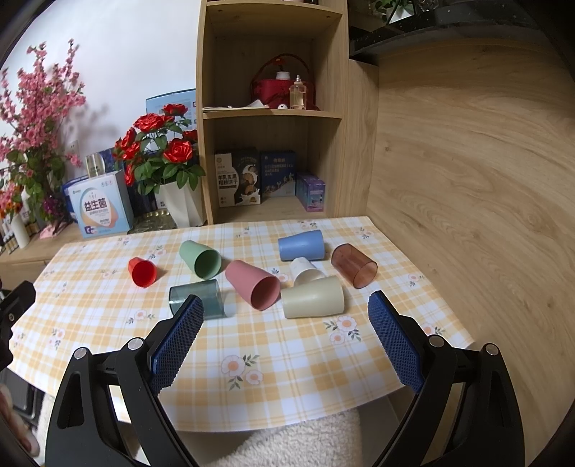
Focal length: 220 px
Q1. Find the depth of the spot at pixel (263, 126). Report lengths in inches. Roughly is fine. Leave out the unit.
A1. 34

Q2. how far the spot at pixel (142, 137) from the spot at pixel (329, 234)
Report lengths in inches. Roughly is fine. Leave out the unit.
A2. 24

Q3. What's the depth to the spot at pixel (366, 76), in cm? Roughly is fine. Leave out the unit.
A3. 52

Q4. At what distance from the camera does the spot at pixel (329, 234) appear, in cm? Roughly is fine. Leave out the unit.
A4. 66

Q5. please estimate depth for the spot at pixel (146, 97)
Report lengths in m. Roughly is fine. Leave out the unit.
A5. 0.70

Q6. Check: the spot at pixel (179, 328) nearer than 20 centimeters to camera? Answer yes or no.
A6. Yes

